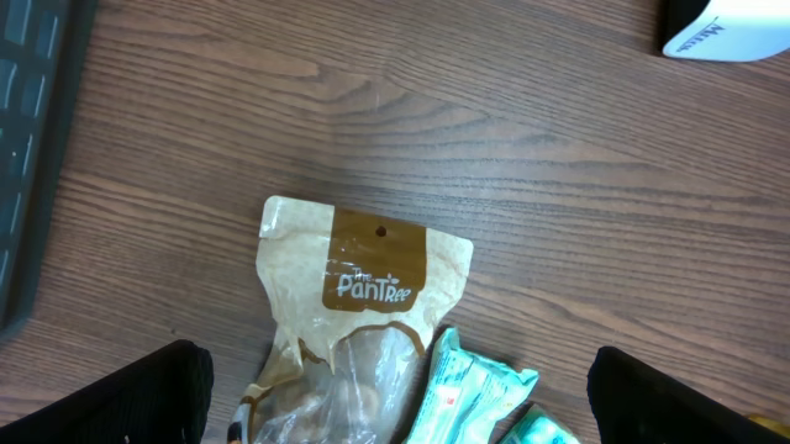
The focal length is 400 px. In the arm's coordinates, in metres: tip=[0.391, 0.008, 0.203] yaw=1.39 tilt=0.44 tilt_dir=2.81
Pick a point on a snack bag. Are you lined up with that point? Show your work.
Snack bag: pixel (363, 273)
Going straight down, the gripper lands at: (375, 271)
Error right in the picture ~ -0.008 m
Error up in the picture ~ 0.000 m
Picture right, in the arm's axes = (cos(yaw), sin(yaw)) = (cos(1.39), sin(1.39)) = (0.180, 0.984)
Picture up, in the arm's axes = (-sin(yaw), cos(yaw)) = (-0.984, 0.180)
Move = error right * picture right + error up * picture up = -0.008 * (0.180, 0.984) + 0.000 * (-0.984, 0.180) = (-0.001, -0.008) m
Goal = tip + move = (0.391, 0.008) + (-0.001, -0.008) = (0.390, 0.000) m
Length of the move = sqrt((-0.001)**2 + (-0.008)**2) = 0.008 m
Lined up (within 0.02 m)? 0.008 < 0.02, so yes
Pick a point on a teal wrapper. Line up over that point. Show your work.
Teal wrapper: pixel (478, 389)
Going straight down, the gripper lands at: (375, 271)
Error right in the picture ~ 0.072 m
Error up in the picture ~ -0.083 m
Picture right, in the arm's axes = (cos(yaw), sin(yaw)) = (cos(1.39), sin(1.39)) = (0.180, 0.984)
Picture up, in the arm's axes = (-sin(yaw), cos(yaw)) = (-0.984, 0.180)
Move = error right * picture right + error up * picture up = 0.072 * (0.180, 0.984) + (-0.083) * (-0.984, 0.180) = (0.095, 0.056) m
Goal = tip + move = (0.391, 0.008) + (0.095, 0.056) = (0.486, 0.064) m
Length of the move = sqrt(0.095**2 + 0.056**2) = 0.110 m
Lined up before the move (within 0.02 m)? 0.110 >= 0.02, so no
